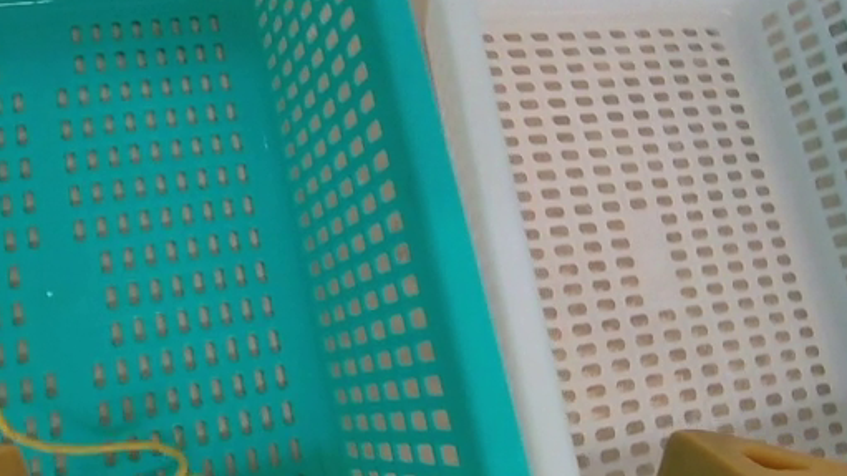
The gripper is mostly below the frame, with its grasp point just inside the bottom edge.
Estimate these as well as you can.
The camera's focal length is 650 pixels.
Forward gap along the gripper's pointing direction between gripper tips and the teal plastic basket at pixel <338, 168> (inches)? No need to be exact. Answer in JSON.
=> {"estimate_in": 6}
